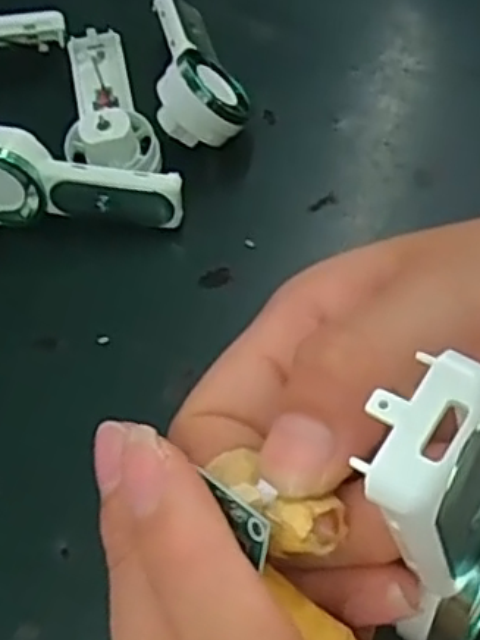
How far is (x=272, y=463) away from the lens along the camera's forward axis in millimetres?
142

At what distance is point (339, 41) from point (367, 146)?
6.4 centimetres

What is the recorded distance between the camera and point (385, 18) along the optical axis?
1.352 feet

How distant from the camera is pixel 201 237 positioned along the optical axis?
35.5 cm

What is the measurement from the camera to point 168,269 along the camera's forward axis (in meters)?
0.346

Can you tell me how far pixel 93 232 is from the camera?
35.6cm

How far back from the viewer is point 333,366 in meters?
0.140

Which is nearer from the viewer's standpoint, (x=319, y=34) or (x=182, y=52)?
(x=182, y=52)

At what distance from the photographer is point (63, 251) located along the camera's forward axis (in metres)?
0.351

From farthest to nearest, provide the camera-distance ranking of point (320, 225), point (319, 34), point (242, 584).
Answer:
1. point (319, 34)
2. point (320, 225)
3. point (242, 584)

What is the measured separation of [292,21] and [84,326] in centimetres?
19.0

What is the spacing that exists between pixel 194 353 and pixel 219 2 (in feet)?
0.642

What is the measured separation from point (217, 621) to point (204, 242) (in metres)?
0.241

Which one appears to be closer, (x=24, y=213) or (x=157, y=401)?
(x=157, y=401)

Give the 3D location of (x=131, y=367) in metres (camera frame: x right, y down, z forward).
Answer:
(-0.041, 0.018, 0.326)

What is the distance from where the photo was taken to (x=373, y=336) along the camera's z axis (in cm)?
14.1

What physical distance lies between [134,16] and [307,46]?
0.086 metres

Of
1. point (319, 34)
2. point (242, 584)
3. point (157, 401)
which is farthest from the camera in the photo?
point (319, 34)

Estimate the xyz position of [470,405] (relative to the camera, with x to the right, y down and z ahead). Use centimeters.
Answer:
(3.1, 1.2, 11.4)

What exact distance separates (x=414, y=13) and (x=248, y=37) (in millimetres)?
81

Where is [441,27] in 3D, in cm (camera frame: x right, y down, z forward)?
(9.6, -14.0, 40.5)

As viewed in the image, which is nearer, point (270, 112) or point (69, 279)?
point (69, 279)

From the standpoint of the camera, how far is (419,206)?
14.09 inches
